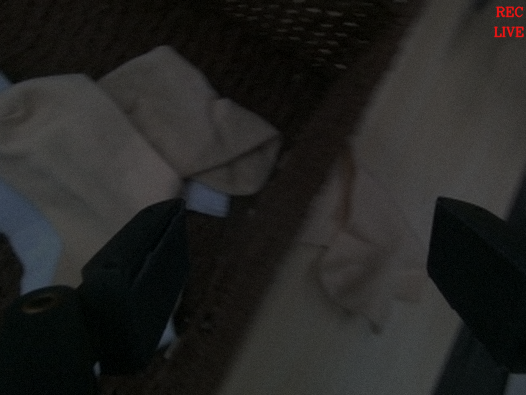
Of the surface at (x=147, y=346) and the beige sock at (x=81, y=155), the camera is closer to the surface at (x=147, y=346).
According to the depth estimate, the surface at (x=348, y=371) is 256 millimetres from the camera.
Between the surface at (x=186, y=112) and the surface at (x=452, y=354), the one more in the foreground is the surface at (x=186, y=112).
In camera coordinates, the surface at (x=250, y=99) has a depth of 261 millimetres.
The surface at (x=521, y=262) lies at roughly 64 millimetres from the camera.
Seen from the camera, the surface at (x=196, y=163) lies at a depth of 230 millimetres.
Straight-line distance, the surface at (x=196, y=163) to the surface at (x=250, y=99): 68 millimetres.
